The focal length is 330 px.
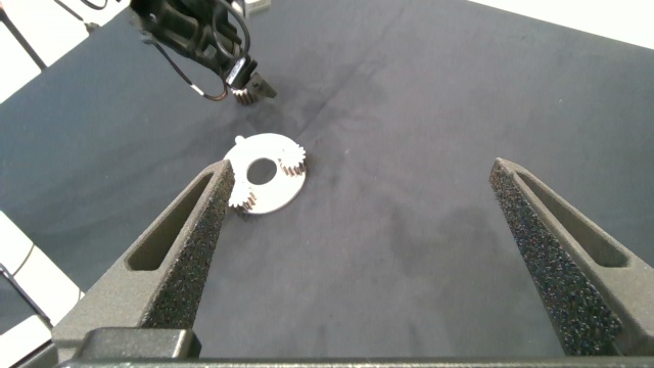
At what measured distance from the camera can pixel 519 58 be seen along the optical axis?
22.13 inches

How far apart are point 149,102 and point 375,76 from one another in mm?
425

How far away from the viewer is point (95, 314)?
2.62 inches

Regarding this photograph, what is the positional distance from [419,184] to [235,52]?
12.52 inches

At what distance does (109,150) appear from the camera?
582 mm

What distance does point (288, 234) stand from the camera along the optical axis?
1.531 feet

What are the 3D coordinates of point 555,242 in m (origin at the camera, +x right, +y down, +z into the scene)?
(0.059, 0.015, 0.087)

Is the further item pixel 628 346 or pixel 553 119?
pixel 553 119

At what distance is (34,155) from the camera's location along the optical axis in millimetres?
599

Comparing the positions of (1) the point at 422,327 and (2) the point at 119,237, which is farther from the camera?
(2) the point at 119,237

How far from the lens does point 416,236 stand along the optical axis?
0.444 m

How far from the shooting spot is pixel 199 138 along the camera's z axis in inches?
22.40

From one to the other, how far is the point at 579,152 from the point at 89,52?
95.0 cm

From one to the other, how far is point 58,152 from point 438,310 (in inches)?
27.02

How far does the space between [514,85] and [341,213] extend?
1.166ft

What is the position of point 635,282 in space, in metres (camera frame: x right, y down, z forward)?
(0.067, 0.021, 0.072)

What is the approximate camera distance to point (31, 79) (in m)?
0.700

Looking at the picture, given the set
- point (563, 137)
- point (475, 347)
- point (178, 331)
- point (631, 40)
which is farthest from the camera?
point (631, 40)

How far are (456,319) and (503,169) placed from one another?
33.1 centimetres

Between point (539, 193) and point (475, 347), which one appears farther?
point (475, 347)

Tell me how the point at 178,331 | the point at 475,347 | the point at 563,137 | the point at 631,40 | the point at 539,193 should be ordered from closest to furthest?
the point at 178,331 < the point at 539,193 < the point at 475,347 < the point at 563,137 < the point at 631,40

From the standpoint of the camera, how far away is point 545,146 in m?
0.481

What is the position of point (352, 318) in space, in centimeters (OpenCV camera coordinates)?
(2.5, 16.4, 40.6)
